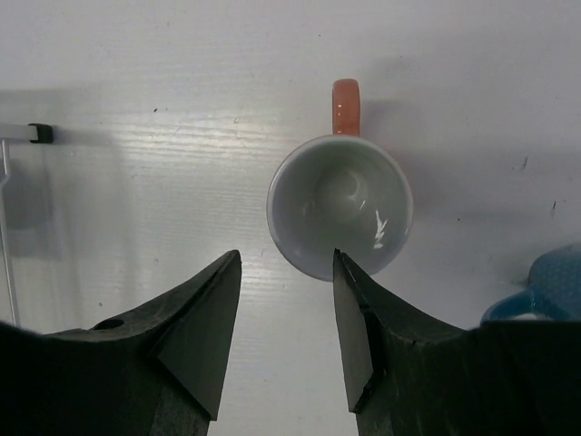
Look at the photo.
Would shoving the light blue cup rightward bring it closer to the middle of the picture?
no
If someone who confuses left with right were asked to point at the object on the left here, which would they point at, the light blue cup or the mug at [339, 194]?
the light blue cup
